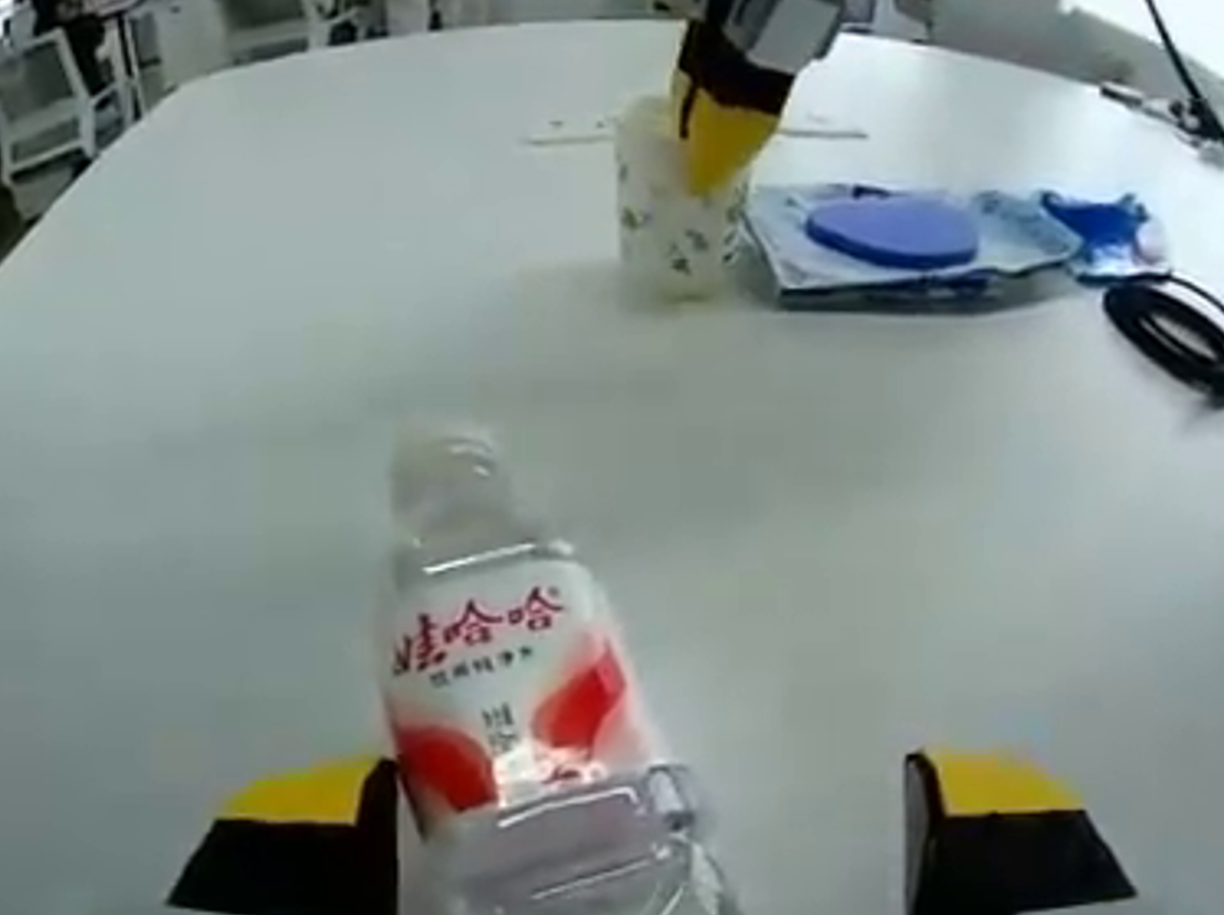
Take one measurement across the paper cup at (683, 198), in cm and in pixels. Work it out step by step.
Actual span ≈ 5.5 cm
Edges: (617, 201), (745, 196)
Apparent span = √((745 - 617)² + (201 - 196)²) = 128 px
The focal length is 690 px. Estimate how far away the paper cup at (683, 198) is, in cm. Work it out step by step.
Depth = focal length · actual span / apparent span = 690 · 5.5 / 128 = 29.6 cm
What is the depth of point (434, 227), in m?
0.355
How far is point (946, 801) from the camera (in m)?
0.089
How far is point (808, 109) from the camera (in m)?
0.575
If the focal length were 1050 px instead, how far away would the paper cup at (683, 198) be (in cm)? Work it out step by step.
Depth = focal length · actual span / apparent span = 1050 · 5.5 / 128 = 45.1 cm
